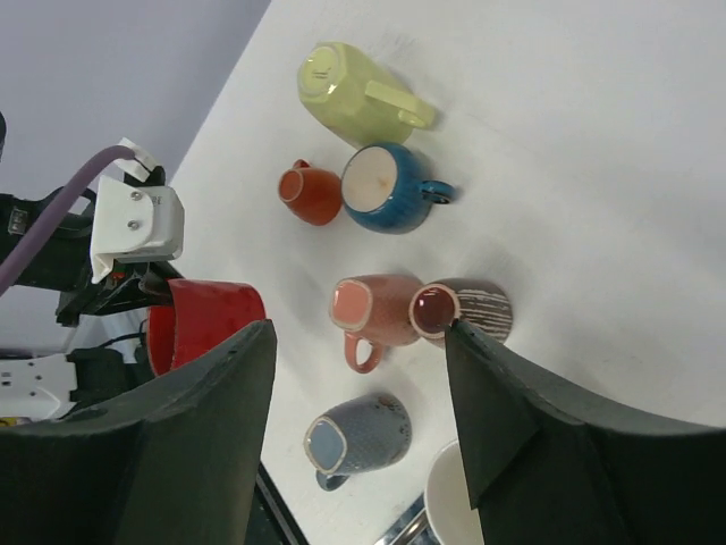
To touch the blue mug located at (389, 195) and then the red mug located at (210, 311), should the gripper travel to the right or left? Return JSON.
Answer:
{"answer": "left"}
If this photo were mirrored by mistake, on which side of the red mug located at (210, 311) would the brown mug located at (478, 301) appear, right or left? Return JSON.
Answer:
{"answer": "left"}
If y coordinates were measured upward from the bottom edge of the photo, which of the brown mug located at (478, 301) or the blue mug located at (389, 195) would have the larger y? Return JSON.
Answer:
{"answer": "the blue mug"}
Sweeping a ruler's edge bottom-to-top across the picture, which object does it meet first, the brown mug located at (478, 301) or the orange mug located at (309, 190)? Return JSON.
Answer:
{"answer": "the brown mug"}
